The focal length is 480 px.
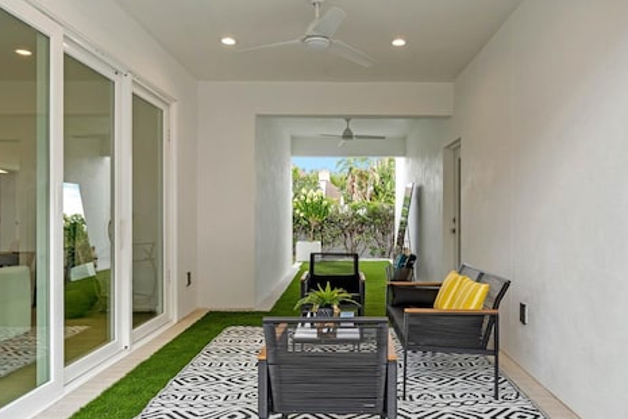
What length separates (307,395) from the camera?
2.19 metres

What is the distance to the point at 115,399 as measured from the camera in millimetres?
3170

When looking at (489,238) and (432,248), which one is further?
(432,248)

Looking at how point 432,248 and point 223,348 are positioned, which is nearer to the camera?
point 223,348

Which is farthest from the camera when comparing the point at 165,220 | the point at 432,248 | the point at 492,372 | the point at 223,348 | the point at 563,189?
the point at 432,248

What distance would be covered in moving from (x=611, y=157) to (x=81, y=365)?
3.74m

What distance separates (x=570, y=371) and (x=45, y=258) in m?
3.36

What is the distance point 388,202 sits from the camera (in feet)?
46.6

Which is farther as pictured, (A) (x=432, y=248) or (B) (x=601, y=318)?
(A) (x=432, y=248)

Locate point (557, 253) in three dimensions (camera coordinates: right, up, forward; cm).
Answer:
(160, -29, 304)

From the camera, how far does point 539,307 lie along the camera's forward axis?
10.9 ft

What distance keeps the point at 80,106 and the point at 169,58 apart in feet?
5.92

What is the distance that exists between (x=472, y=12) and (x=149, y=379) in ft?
12.5

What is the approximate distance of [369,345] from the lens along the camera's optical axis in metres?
2.11

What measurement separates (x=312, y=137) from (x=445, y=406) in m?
8.52

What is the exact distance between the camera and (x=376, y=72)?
18.4ft

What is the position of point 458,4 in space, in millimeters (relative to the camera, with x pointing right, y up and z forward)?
(1160, 1636, 3760)

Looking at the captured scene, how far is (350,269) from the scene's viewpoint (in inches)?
207

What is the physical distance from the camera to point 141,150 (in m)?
4.69

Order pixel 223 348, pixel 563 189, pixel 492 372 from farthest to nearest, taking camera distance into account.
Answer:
pixel 223 348, pixel 492 372, pixel 563 189

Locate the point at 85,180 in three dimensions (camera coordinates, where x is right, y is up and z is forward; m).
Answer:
(-1.68, 0.21, 3.67)

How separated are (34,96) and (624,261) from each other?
347 cm

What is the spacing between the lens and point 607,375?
243 centimetres
